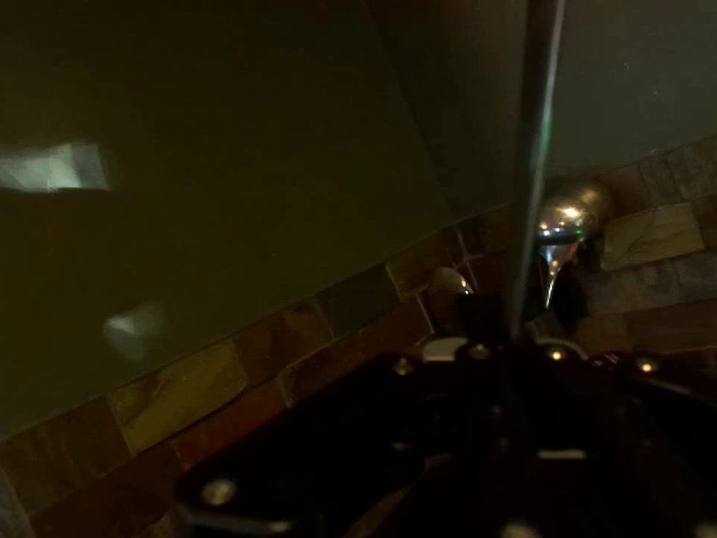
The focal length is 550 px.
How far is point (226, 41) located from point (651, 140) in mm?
413

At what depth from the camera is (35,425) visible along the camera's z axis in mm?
364

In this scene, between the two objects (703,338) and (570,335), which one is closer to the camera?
(703,338)

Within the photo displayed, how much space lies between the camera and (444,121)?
0.66 metres

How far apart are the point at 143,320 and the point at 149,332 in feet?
0.03

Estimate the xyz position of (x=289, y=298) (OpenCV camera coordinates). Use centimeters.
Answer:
(-6.3, 2.7, 50.7)

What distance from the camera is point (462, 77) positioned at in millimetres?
624

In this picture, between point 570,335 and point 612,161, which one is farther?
point 570,335

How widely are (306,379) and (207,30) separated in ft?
1.10

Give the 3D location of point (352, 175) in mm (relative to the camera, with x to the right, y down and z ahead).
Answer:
(-6, -101, 598)

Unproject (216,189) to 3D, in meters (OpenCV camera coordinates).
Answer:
(-0.125, -0.070, 0.488)

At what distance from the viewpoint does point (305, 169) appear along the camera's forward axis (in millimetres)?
558

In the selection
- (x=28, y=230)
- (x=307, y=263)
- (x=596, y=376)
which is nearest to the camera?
(x=596, y=376)

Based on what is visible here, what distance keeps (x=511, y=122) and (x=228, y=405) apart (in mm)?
414

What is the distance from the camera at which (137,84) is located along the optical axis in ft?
1.51

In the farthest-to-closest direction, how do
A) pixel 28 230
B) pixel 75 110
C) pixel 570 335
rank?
pixel 570 335, pixel 75 110, pixel 28 230

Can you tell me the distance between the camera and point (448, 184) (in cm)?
67.8

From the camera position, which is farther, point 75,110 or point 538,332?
point 538,332

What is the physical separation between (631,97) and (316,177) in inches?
12.32

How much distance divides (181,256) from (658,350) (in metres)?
0.47

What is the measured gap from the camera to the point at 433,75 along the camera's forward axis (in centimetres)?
64.9

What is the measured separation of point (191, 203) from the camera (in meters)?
0.47

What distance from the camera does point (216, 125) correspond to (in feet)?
1.65
